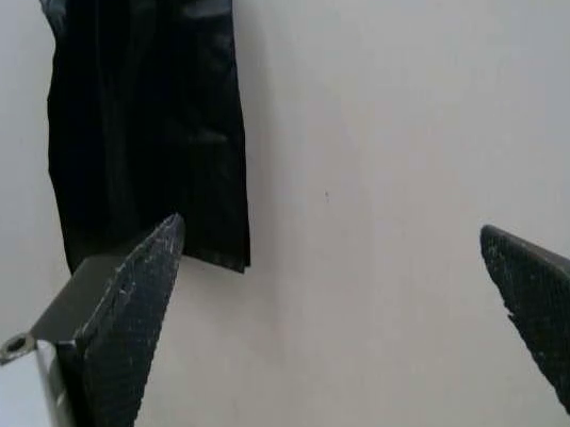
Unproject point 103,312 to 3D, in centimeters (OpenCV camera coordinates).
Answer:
(-4.1, 1.7, 7.6)

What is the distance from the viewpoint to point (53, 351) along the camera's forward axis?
67 mm

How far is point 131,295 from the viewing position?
0.09 metres

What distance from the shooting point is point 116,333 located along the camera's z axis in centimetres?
7.9

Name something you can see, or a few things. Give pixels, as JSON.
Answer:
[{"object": "hanging bags", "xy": [146, 113]}]

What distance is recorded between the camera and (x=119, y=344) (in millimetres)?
80

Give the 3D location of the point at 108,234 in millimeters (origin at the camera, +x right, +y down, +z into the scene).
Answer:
(-248, 23, 480)

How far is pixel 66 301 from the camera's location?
0.08 metres

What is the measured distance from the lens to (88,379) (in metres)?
0.07

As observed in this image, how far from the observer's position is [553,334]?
92 millimetres

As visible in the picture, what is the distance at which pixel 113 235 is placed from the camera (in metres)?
0.49
